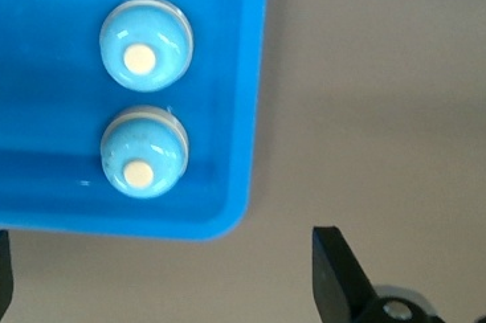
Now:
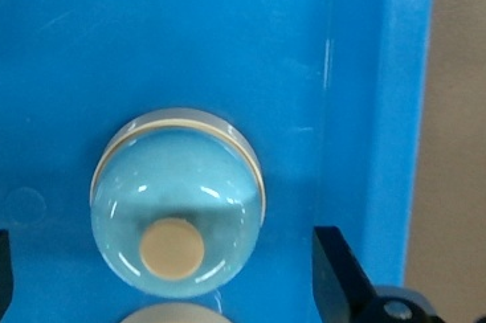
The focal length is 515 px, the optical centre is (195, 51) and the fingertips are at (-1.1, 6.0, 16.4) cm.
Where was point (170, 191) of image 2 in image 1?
[139, 33]
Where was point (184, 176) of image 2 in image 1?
[147, 27]
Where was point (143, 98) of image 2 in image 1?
out of view
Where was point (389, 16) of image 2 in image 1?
out of view
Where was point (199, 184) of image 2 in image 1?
[154, 31]
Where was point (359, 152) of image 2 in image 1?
[237, 20]
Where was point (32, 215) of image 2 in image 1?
[67, 53]
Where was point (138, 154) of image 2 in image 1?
[124, 16]
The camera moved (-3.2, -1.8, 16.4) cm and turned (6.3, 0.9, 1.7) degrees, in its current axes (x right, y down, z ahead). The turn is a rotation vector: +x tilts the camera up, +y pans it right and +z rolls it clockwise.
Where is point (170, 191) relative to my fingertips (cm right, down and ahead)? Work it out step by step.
Same point in image 1: (139, 33)
Lens distortion: small
Without the rotation = (139, 33) rotated by (-6.3, -0.9, -1.7) degrees = (131, 92)
Disparity in y = 92 - 191 = -99 px
Pixels from centre = 92 - 51 = 41 px
Depth = (focal length * move down - pixels from centre * move ahead) / disparity = (515 * (-1.8) - 41 * 16.4) / (-99) = (-927 - 672.4) / (-99) = -1599.4 / (-99) = 16.2 cm
Right of the camera = (x - centre x) * depth / focal length = (170 - 195) * 16.2 / 515 = -0.8 cm
Down from the camera = (y - centre y) * depth / focal length = (191 - 51) * 16.2 / 515 = 4.4 cm
Offset = (right, down, depth) - fingertips = (-0.8, 4.4, 16.2) - (-1.1, 6.0, 16.4) = (0.3, -1.6, -0.2) cm
Is that point where the fingertips would close? maybe
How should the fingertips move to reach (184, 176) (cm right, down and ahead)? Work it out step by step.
Same point in image 1: (147, 27)
Lens distortion: small
Without the rotation = (147, 27) rotated by (-6.3, -0.9, -1.7) degrees = (139, 85)
Disparity in y = 85 - 176 = -91 px
Pixels from centre = 85 - 51 = 34 px
Depth = (focal length * move down - pixels from centre * move ahead) / disparity = (515 * (-1.8) - 34 * 16.4) / (-91) = (-927 - 557.6) / (-91) = -1484.6 / (-91) = 16.3 cm
Right of the camera = (x - centre x) * depth / focal length = (184 - 195) * 16.3 / 515 = -0.3 cm
Down from the camera = (y - centre y) * depth / focal length = (176 - 51) * 16.3 / 515 = 4.0 cm
Offset = (right, down, depth) - fingertips = (-0.3, 4.0, 16.3) - (-1.1, 6.0, 16.4) = (0.8, -2.0, -0.1) cm
Is that point where the fingertips would close? no
